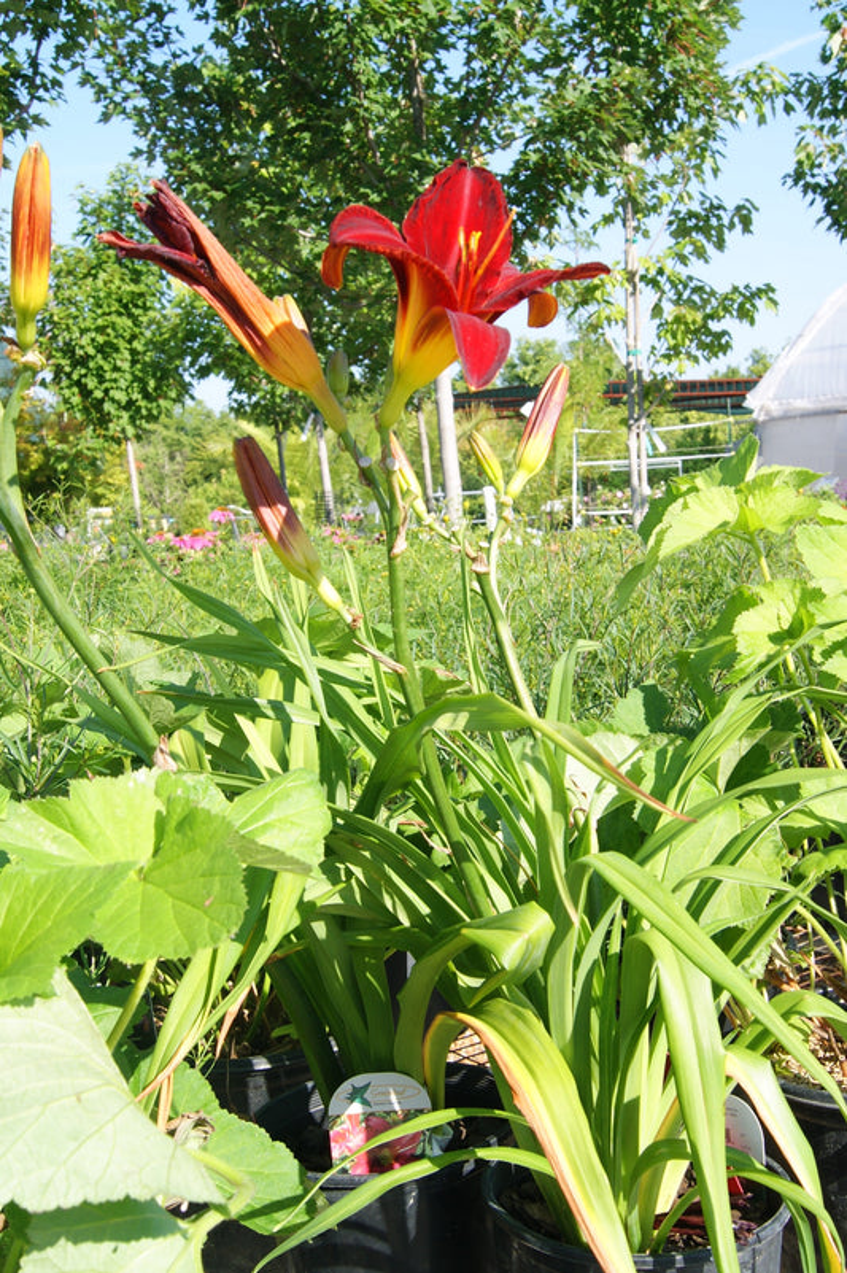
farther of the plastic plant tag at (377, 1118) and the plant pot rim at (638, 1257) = the plastic plant tag
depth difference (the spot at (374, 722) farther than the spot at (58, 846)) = 29 cm
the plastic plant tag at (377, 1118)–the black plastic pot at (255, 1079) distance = 18 cm
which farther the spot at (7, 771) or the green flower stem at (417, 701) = the spot at (7, 771)
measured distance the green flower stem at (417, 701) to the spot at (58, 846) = 26 cm
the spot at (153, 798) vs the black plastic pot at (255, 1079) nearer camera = the spot at (153, 798)
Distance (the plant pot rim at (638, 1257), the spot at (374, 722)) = 43 cm
